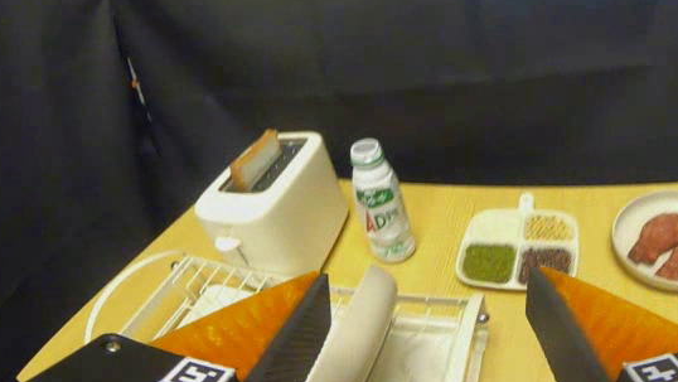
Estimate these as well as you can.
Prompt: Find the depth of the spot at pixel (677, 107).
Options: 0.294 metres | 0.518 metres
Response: 0.518 metres

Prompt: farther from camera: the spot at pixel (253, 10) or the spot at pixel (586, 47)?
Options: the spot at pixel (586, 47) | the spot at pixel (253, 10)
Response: the spot at pixel (253, 10)

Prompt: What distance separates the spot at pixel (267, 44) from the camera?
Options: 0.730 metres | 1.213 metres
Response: 0.730 metres

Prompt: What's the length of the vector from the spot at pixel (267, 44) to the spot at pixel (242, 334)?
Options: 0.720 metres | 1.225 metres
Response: 0.720 metres

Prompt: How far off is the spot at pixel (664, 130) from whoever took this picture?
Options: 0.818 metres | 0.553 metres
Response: 0.553 metres

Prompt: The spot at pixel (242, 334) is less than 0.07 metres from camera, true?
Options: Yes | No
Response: No

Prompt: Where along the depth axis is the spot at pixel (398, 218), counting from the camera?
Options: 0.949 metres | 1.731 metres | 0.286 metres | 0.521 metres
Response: 0.521 metres

